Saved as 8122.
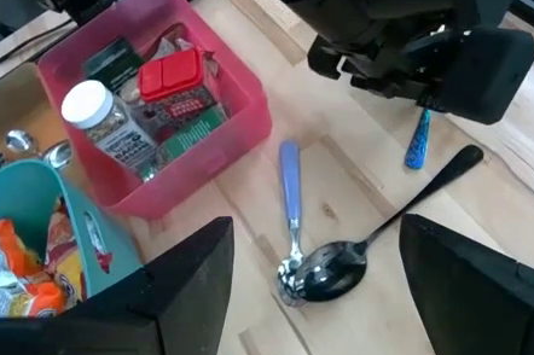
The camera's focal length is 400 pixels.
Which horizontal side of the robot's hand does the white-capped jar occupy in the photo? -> left
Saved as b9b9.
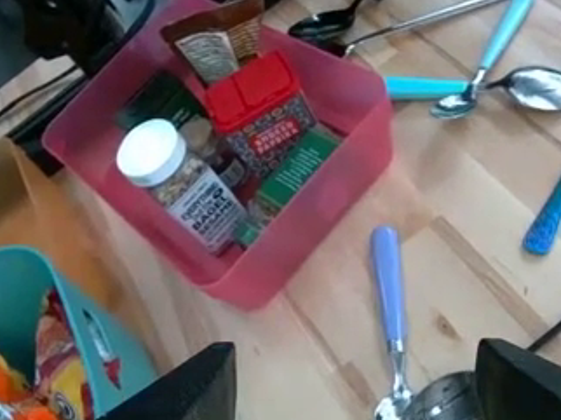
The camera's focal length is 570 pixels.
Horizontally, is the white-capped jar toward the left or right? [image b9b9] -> left
